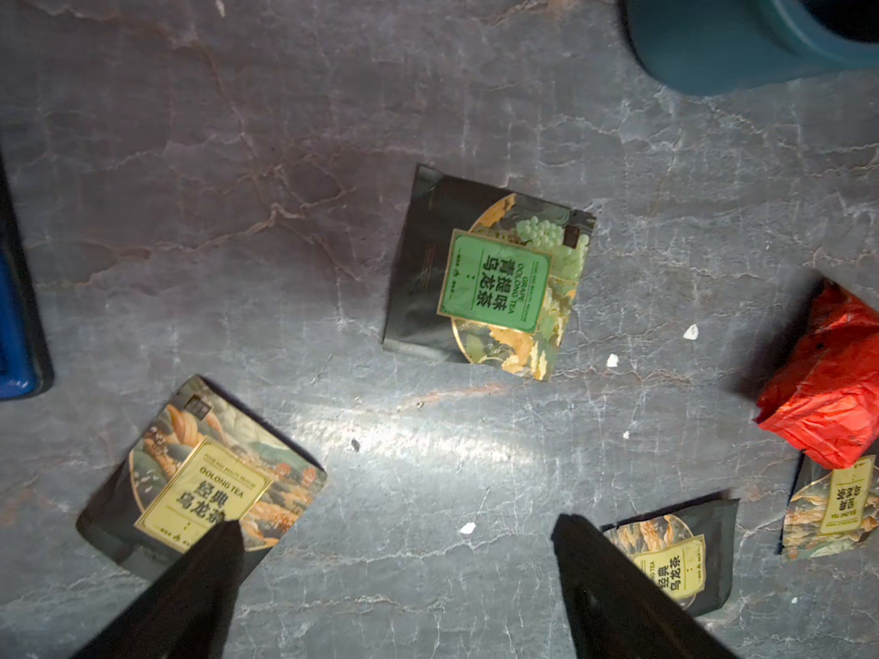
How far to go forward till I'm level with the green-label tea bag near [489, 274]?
About 10.4cm, forward only.
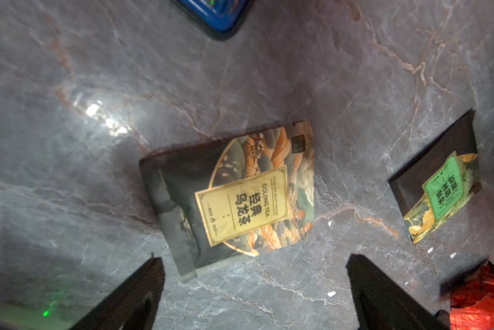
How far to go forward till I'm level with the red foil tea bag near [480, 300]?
About 6.7cm, forward only.
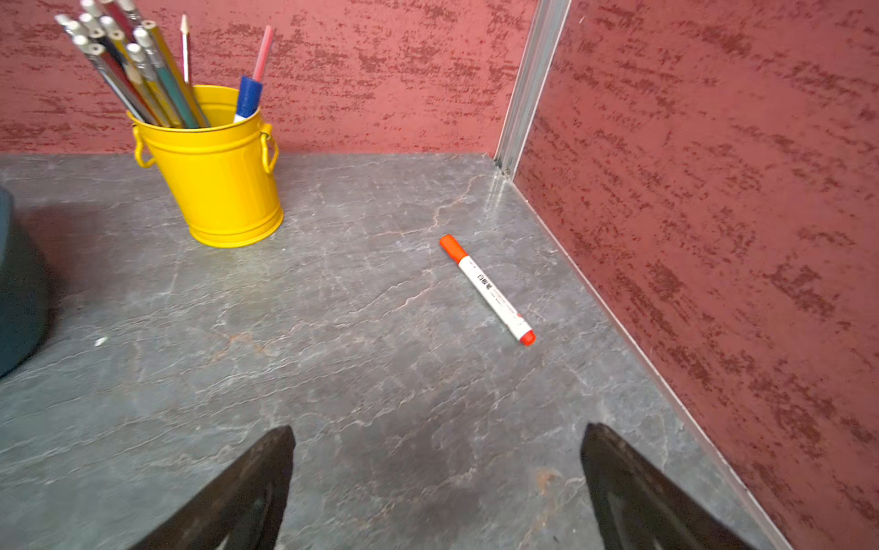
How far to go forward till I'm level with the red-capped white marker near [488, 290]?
About 20.7cm, forward only.
